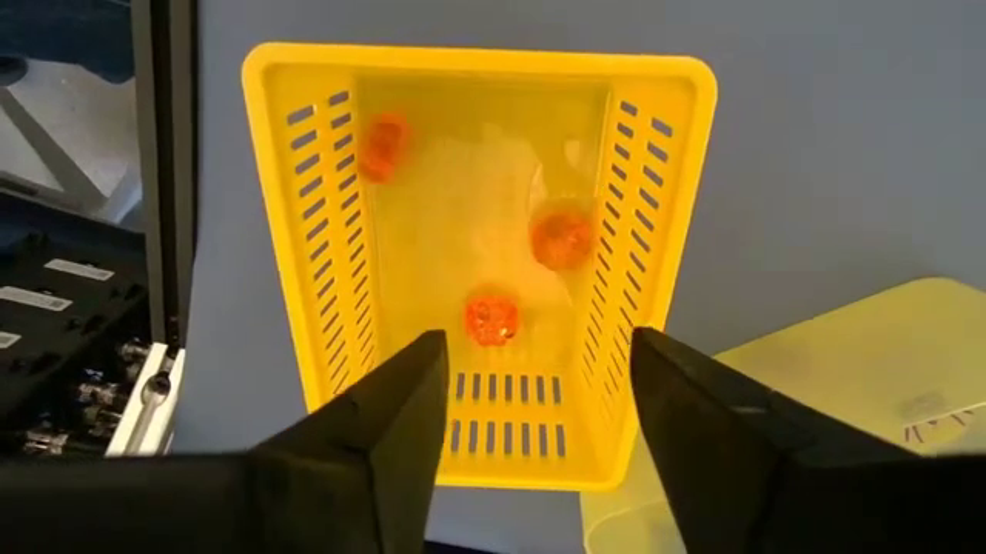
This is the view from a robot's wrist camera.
left or right of the jaws: the slotted yellow basket at (479, 245)
1: left
2: right
Answer: 1
What's the range from the camera to the slotted yellow basket at (479, 245)?
1: 20.0 cm
2: 28.9 cm
3: 13.8 cm
Answer: 1
